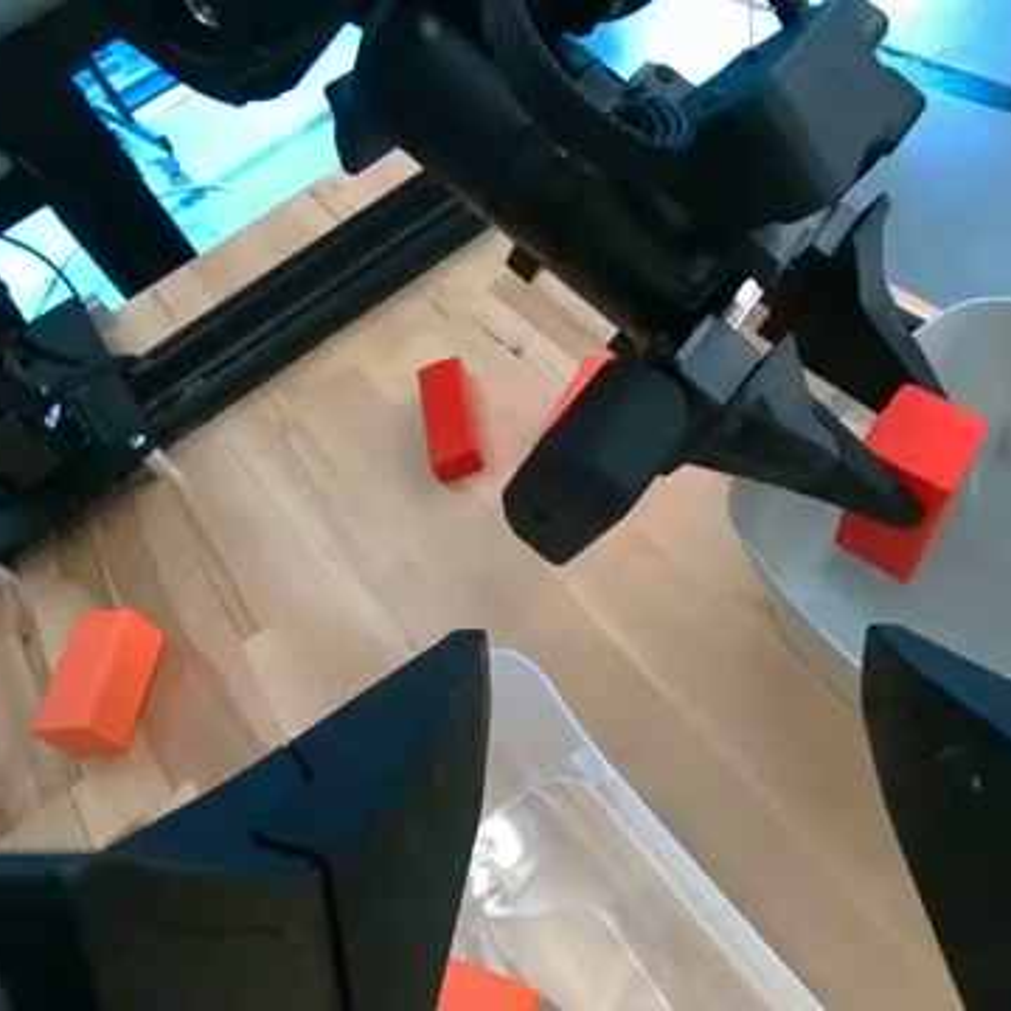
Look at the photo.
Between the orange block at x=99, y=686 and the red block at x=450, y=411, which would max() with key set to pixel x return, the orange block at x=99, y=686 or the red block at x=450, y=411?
the red block

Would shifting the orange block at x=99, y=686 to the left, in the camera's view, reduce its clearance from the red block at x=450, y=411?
no

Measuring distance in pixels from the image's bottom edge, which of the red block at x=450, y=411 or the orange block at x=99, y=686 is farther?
the red block

